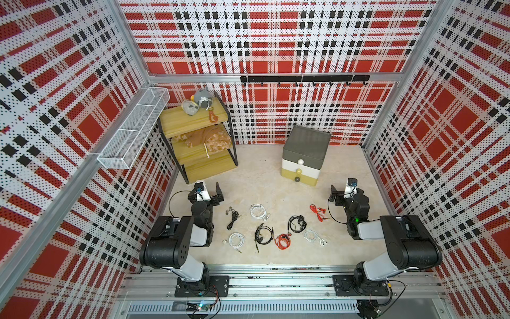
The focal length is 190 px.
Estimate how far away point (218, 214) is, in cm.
94.1
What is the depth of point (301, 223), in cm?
90.9
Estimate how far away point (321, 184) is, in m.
1.064
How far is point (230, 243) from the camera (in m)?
0.847
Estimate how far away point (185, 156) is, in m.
0.954
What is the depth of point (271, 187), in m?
1.063
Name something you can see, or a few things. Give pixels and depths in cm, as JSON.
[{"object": "brown plush toy", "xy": [214, 139], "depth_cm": 89.8}, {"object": "orange carabiner clip", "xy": [213, 119], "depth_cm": 86.8}, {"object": "wooden three-tier shelf", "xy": [204, 146], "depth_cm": 95.5}]
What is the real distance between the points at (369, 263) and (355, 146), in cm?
80.0
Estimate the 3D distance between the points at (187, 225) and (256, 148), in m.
0.832
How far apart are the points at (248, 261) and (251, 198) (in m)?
0.297
